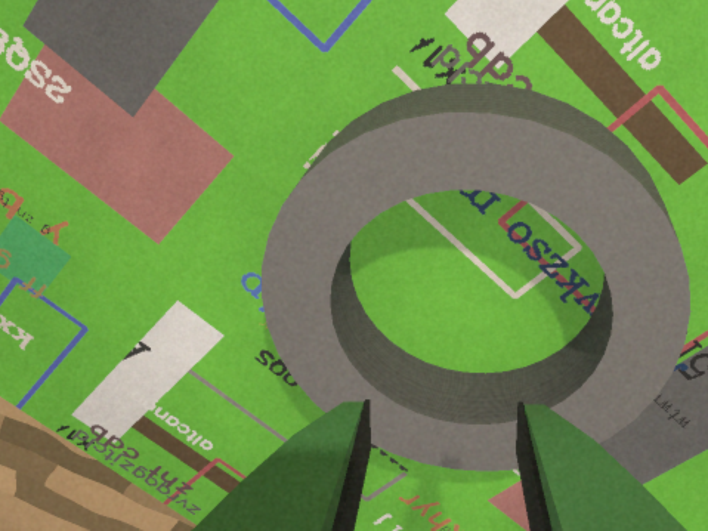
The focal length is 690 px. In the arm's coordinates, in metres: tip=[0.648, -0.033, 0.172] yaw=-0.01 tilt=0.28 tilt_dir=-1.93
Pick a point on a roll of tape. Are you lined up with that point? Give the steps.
Roll of tape: at (498, 159)
Spot straight below the gripper: (471, 246)
Offset right in the image ≈ 0.007 m
Offset up in the image ≈ 0.037 m
Image right, in the arm's axes = (cos(yaw), sin(yaw)) = (cos(-0.01), sin(-0.01)) = (1.000, -0.010)
Image up, in the arm's axes = (-sin(yaw), cos(yaw)) = (0.010, 1.000)
Move = offset right × image right + offset up × image up = 0.007 × (1.000, -0.010) + 0.037 × (0.010, 1.000) = (0.007, 0.037) m
New position = tip + move = (0.648, -0.033) + (0.007, 0.037) = (0.655, 0.004) m
Length of the move = √(0.007² + 0.037²) = 0.038 m
Lined up (within 0.02 m)? 0.038 ≥ 0.02, so no
